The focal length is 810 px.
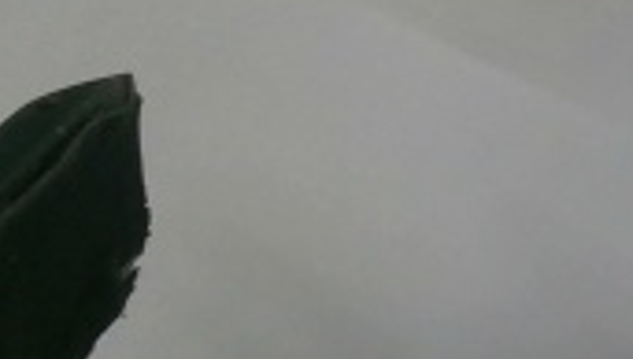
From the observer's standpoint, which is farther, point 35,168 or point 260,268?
point 260,268

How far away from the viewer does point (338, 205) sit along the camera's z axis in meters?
0.220

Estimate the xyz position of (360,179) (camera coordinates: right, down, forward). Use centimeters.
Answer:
(1.3, 0.0, 22.5)

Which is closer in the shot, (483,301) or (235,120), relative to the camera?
(483,301)

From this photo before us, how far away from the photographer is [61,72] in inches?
10.40

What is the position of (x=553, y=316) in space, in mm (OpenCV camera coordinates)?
(57, 32, 193)

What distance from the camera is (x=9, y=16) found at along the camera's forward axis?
0.285 meters

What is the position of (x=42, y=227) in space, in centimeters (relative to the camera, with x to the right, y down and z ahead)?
(-2.4, 0.4, 7.4)

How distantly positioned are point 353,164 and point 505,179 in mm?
42

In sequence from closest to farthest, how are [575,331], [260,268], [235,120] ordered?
[575,331]
[260,268]
[235,120]

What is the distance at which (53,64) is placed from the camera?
266 mm

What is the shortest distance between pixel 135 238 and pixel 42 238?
19 mm

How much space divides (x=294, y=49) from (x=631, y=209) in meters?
0.116

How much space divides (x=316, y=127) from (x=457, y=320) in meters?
0.073

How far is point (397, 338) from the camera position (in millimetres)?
194

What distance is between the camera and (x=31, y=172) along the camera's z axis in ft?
0.244

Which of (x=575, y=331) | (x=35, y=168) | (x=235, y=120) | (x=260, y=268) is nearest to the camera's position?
(x=35, y=168)

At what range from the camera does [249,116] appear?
244 mm

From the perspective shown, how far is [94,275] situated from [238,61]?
18.2cm

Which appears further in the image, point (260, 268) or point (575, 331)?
point (260, 268)

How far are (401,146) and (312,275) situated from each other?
1.89 inches

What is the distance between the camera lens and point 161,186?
0.230 m

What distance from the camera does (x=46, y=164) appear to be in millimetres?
76
